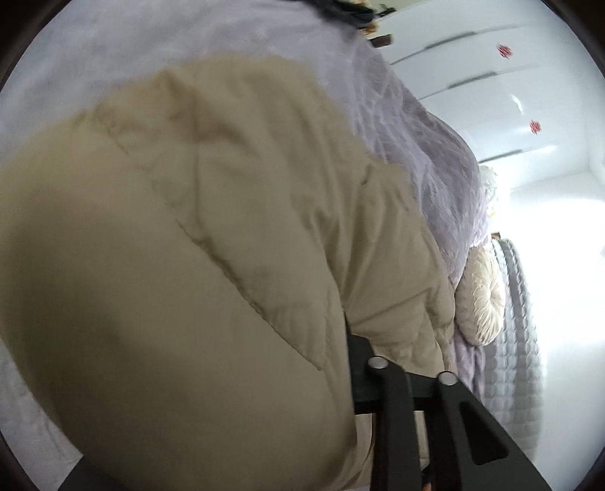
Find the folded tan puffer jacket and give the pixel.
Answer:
(197, 264)

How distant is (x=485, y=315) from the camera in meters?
0.588

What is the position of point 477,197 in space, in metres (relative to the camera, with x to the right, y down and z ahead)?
(0.563, -0.192, 0.589)

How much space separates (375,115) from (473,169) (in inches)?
16.08

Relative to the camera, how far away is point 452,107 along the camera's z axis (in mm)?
1333

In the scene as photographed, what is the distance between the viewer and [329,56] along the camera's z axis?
0.998ft

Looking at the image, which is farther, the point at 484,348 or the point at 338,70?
the point at 484,348

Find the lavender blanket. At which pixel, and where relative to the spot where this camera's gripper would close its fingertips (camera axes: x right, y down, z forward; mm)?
[427,151], offset (348, -331, 413)

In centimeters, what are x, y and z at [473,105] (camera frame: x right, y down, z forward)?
(136.0, -121.9, 119.1)

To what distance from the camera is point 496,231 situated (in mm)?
1458

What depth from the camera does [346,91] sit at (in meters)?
0.319

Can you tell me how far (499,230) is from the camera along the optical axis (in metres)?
1.435

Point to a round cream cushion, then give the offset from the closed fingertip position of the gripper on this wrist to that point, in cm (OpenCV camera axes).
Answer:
(481, 298), offset (58.2, 10.4, 46.1)

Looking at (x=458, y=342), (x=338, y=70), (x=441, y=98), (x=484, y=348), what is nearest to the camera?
(x=338, y=70)

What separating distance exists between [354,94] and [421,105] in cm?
37.4

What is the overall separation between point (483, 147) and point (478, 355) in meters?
1.778

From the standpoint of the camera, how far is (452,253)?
557 mm

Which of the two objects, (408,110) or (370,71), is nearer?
(370,71)

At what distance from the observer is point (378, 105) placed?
442mm

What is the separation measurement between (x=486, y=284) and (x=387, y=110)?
637mm
